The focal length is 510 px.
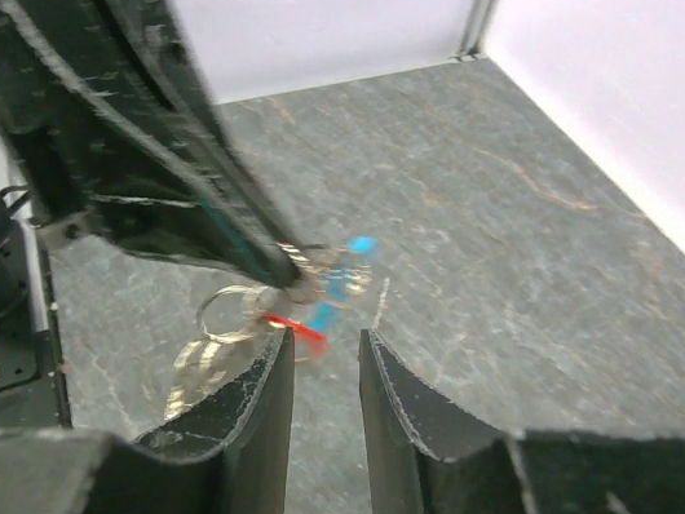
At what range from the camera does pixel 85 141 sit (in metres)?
0.170

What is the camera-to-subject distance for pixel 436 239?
0.598m

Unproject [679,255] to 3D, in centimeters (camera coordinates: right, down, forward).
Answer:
(41.5, -0.2, 62.4)

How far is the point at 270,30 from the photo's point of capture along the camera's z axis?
2.443 feet

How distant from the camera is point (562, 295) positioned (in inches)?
22.31

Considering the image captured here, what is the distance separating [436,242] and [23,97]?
1.599 ft

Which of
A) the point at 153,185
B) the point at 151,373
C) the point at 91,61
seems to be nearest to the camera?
the point at 91,61

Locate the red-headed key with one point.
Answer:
(300, 332)

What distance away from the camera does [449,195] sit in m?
0.645

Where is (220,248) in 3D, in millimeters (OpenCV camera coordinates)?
(-41, -3, 167)

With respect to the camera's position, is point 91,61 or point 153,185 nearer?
point 91,61

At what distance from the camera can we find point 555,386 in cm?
49.7

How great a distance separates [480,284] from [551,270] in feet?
0.307

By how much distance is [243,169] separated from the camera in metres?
0.159

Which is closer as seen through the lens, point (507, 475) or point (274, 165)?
point (507, 475)

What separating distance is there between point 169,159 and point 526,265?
0.513m

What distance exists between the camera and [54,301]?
1.638 ft

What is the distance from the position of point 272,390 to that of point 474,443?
4.4 centimetres
